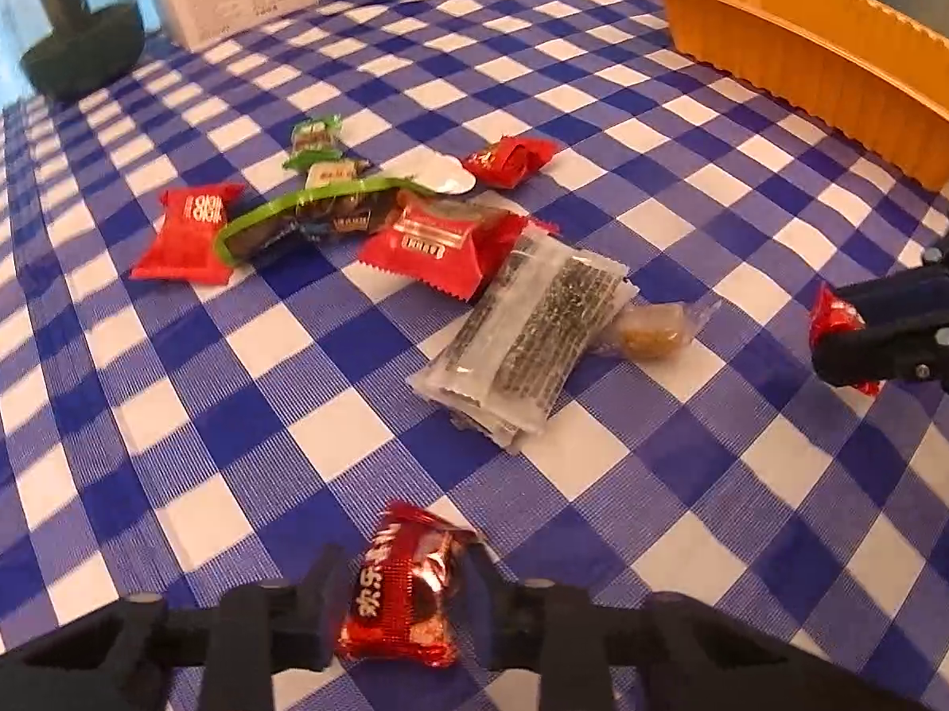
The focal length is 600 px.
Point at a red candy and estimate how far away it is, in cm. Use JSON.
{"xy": [403, 586], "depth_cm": 15.3}
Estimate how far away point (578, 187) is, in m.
0.261
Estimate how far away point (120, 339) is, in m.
0.242
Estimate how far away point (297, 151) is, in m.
0.286
